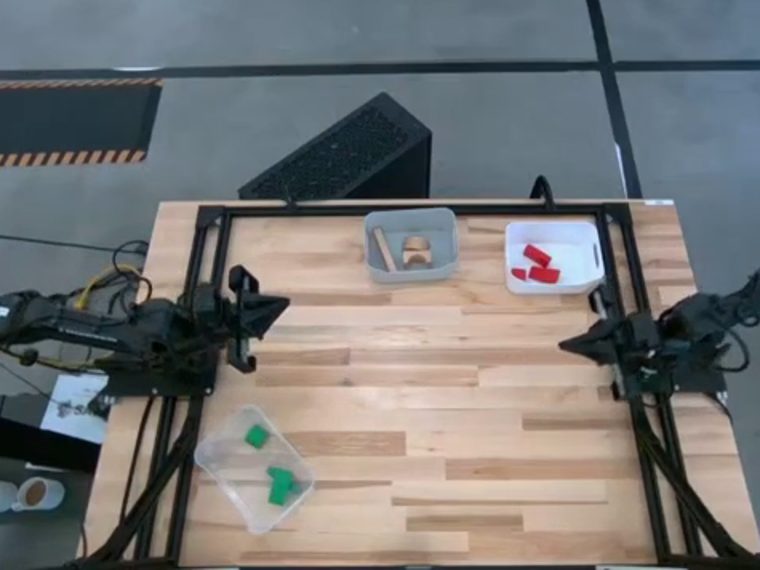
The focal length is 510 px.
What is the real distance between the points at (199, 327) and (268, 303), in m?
0.118
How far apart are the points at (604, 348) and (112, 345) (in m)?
0.820
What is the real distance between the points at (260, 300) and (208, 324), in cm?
8.5
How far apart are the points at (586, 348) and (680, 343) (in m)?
0.148
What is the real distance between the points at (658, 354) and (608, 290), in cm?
12.6
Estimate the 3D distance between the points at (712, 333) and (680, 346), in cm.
4.9
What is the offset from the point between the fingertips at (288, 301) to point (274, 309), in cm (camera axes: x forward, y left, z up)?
-0.7, 2.1, -1.2
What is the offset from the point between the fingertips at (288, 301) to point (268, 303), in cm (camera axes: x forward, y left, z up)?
-0.1, 3.3, -0.3
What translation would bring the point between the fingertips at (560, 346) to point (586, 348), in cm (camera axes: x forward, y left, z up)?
-1.0, -3.7, -0.1
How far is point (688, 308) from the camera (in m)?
0.728
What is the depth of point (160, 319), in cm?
75.6
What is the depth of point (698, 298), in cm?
73.6
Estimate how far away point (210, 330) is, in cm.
79.9
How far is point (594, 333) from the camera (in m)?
0.797
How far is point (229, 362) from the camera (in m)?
0.757
